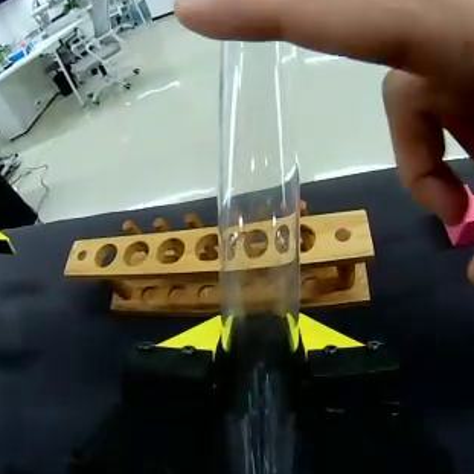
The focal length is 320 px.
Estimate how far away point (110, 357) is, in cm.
25.0
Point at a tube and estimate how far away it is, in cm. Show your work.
Location: (256, 291)
Edges: (221, 296), (297, 296)
Apparent span = 297 - 221 = 76 px
Actual span: about 2.5 cm
Distance = focal length * actual span / apparent span = 320 * 2.5 / 76 = 10.5 cm
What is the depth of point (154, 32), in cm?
378.4
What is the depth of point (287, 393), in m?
0.089
